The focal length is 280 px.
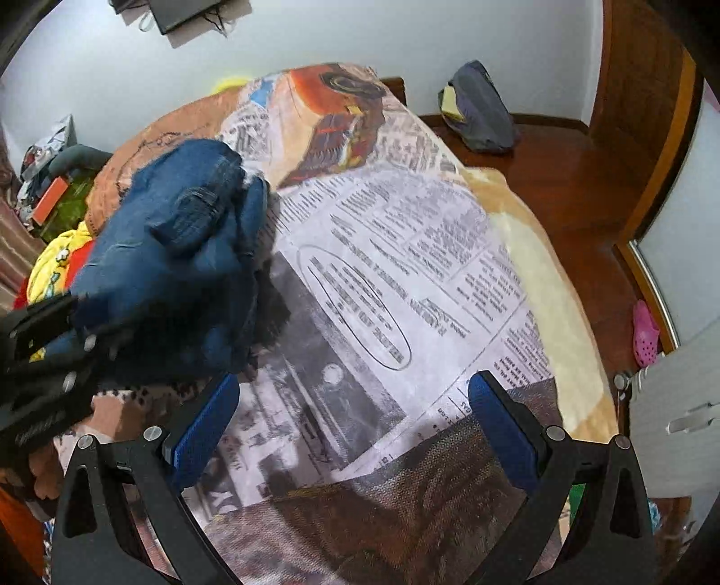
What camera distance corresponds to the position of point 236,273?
17.7 cm

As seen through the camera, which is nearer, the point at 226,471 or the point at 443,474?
the point at 443,474

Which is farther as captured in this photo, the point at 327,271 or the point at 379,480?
the point at 327,271

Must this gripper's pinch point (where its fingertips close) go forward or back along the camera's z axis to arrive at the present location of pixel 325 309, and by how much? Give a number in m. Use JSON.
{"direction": "forward", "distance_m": 0.064}

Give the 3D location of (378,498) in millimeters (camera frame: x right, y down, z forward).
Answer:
(14, 106, 118)

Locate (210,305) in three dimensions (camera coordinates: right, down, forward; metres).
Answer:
(-0.092, 0.005, 0.164)

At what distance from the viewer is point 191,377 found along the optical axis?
16.5 cm

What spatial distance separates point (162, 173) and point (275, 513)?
32.4cm

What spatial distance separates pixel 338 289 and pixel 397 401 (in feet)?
0.298

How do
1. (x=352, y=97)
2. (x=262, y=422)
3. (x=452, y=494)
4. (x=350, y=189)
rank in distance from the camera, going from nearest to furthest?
1. (x=452, y=494)
2. (x=262, y=422)
3. (x=350, y=189)
4. (x=352, y=97)

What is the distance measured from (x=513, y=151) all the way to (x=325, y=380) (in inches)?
56.95

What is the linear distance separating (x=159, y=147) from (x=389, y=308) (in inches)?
25.74

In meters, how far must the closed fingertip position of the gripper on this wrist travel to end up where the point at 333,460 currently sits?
0.056

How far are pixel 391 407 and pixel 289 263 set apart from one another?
14.2 cm

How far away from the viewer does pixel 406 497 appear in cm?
11.4

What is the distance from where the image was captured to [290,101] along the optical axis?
0.420 meters

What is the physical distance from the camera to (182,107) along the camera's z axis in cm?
49.8

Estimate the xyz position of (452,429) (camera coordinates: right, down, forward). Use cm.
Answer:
(5.3, 6.9, 12.8)

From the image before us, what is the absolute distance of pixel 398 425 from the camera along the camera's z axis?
0.137 meters

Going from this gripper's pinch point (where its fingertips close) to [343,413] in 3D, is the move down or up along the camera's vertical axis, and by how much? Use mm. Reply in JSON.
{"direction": "down", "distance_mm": 30}

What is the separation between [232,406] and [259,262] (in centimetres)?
15.7

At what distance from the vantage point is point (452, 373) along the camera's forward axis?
0.144m

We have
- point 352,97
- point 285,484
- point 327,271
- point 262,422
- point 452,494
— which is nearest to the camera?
point 452,494

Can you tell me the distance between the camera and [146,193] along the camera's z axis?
232mm

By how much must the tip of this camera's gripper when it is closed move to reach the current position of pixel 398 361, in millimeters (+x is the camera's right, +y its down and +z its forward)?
(26, 1, 28)

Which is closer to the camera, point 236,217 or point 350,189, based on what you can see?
point 236,217

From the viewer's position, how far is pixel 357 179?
0.895 ft
